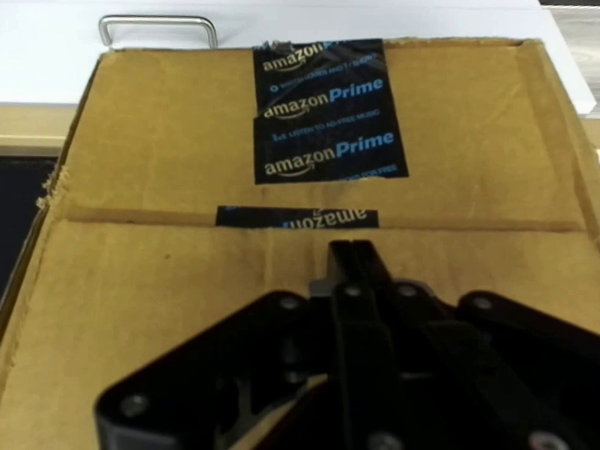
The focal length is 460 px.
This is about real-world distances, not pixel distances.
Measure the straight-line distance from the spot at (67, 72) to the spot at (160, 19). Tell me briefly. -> I get 97 mm.
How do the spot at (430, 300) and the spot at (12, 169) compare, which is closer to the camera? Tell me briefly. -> The spot at (430, 300).
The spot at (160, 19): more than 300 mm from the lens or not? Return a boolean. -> true
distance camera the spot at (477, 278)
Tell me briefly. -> 175 mm from the camera.
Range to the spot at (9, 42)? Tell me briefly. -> Maybe 423 mm.
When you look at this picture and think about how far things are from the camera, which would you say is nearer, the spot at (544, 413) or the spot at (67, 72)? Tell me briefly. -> The nearer one is the spot at (544, 413).
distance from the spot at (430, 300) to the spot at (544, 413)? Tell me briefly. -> Approximately 50 mm.
